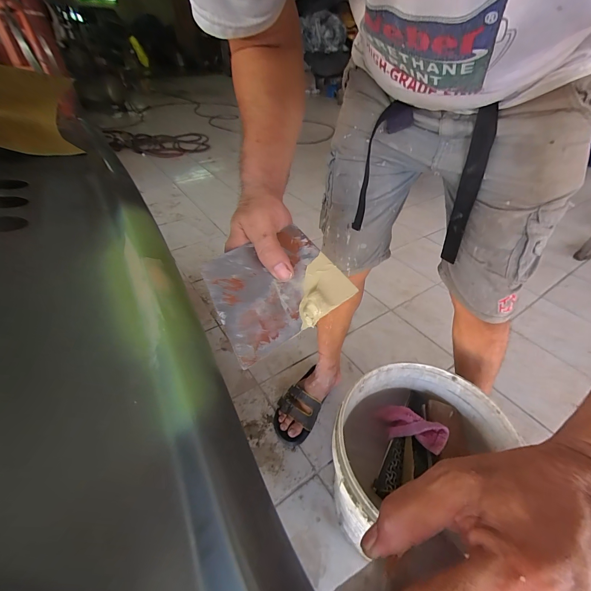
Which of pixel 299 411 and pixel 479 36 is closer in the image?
pixel 479 36

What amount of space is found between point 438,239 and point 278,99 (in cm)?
139.5

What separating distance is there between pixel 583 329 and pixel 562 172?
99.1 centimetres

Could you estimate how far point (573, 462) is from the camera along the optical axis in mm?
144

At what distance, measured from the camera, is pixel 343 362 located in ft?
3.23

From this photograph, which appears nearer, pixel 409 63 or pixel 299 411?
pixel 409 63

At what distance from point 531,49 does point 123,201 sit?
1.496ft

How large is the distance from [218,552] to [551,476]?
18.4cm

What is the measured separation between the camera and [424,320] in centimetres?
113.3

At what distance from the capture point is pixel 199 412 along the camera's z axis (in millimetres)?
217

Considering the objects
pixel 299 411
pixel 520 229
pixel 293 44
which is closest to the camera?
pixel 293 44

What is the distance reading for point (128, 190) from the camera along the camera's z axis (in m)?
0.45

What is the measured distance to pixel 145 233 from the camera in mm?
366

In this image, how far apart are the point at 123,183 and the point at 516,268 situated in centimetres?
66.2

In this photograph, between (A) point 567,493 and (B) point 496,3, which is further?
(B) point 496,3

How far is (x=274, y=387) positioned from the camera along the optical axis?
35.78 inches

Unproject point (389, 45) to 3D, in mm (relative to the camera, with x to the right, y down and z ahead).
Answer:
(90, -240, 285)

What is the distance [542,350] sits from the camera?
101.6 centimetres

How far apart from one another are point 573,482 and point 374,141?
19.47 inches

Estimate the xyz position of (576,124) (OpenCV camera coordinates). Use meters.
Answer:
(0.379, -0.230, 0.396)

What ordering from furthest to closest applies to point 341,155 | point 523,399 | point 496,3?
1. point 523,399
2. point 341,155
3. point 496,3

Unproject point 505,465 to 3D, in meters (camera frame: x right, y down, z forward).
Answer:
(0.110, 0.089, 0.153)

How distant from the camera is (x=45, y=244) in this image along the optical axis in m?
0.31
